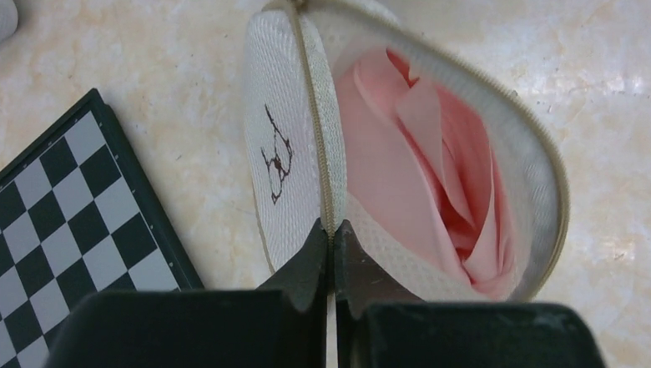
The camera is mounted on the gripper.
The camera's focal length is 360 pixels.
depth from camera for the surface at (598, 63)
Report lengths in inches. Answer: About 9.0 inches
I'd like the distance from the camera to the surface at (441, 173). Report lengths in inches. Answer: About 9.6 inches
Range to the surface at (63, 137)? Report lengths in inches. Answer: About 13.0 inches
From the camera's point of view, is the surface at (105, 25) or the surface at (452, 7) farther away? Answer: The surface at (105, 25)
